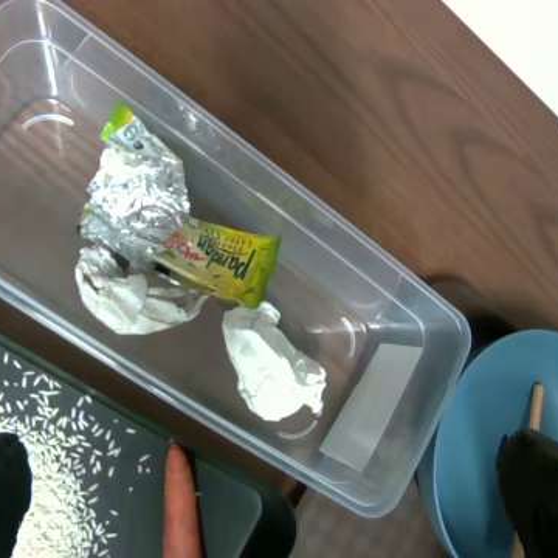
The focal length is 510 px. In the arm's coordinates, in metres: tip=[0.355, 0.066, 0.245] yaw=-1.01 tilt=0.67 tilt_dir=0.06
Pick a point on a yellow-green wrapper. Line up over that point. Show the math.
Yellow-green wrapper: at (220, 256)
Where the gripper would land: (123, 375)
Gap right in the image ~ 0.056 m
Gap up in the image ~ 0.076 m
Image right, in the arm's axes = (cos(yaw), sin(yaw)) = (cos(-1.01), sin(-1.01)) = (0.532, -0.847)
Image up, in the arm's axes = (-sin(yaw), cos(yaw)) = (0.847, 0.532)
Move = gap right * image right + gap up * image up = 0.056 * (0.532, -0.847) + 0.076 * (0.847, 0.532) = (0.094, -0.007) m
New position = tip + move = (0.355, 0.066) + (0.094, -0.007) = (0.449, 0.059) m
Distance to move = sqrt(0.094**2 + (-0.007)**2) = 0.094 m
Lined up before the move (within 0.02 m)? 0.094 >= 0.02, so no
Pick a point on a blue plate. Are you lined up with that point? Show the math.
Blue plate: at (530, 357)
Where the gripper would land: (123, 375)
Gap right in the image ~ 0.326 m
Gap up in the image ~ 0.011 m
Image right, in the arm's axes = (cos(yaw), sin(yaw)) = (cos(-1.01), sin(-1.01)) = (0.532, -0.847)
Image up, in the arm's axes = (-sin(yaw), cos(yaw)) = (0.847, 0.532)
Move = gap right * image right + gap up * image up = 0.326 * (0.532, -0.847) + 0.011 * (0.847, 0.532) = (0.183, -0.270) m
New position = tip + move = (0.355, 0.066) + (0.183, -0.270) = (0.538, -0.204) m
Distance to move = sqrt(0.183**2 + (-0.270)**2) = 0.326 m
Lined up (within 0.02 m)? 0.326 >= 0.02, so no
